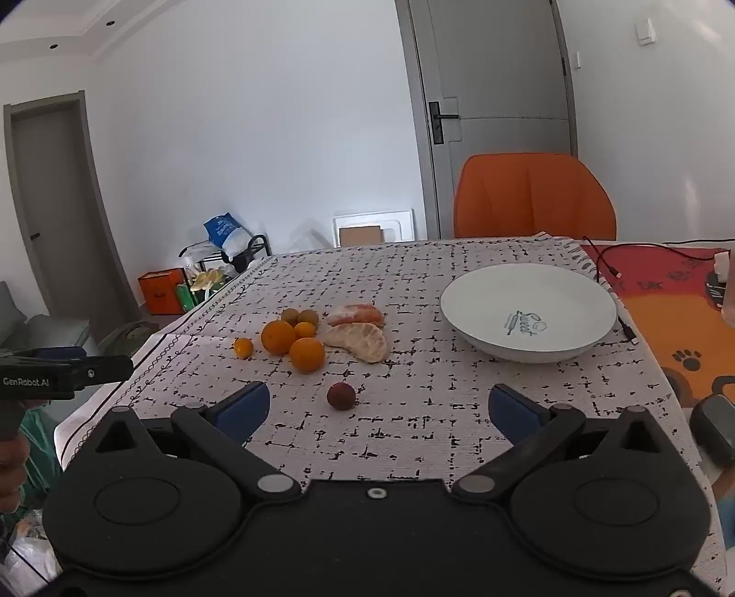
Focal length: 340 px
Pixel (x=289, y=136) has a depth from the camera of 1.79 metres.
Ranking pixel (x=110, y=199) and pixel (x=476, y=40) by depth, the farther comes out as pixel (x=110, y=199).
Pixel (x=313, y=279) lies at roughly 0.60 metres from the camera.
